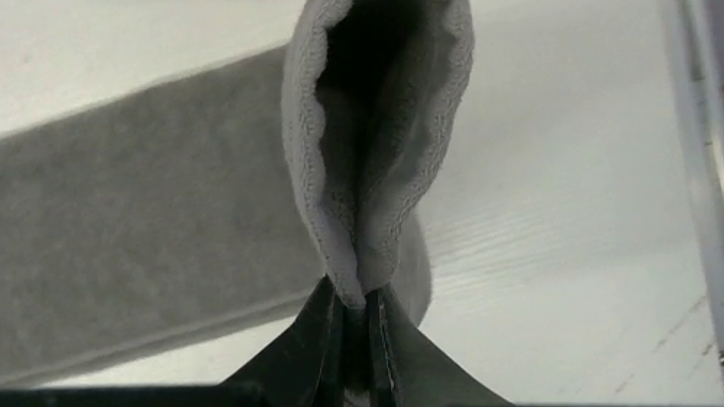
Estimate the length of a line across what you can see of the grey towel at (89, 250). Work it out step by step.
Physical size ≈ 17.7 cm
Opposite edges: (53, 123), (121, 359)
Apparent size = √((121 − 53)² + (359 − 123)²) = 246 px
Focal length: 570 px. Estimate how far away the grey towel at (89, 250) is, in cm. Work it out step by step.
Depth = focal length × physical size ÷ apparent size = 570 × 17.7 ÷ 246 = 41.0 cm
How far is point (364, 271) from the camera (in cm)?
12.3
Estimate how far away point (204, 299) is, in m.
0.41
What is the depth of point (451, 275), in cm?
41.4
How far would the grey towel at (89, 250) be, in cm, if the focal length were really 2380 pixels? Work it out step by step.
Depth = focal length × physical size ÷ apparent size = 2380 × 17.7 ÷ 246 = 171.2 cm
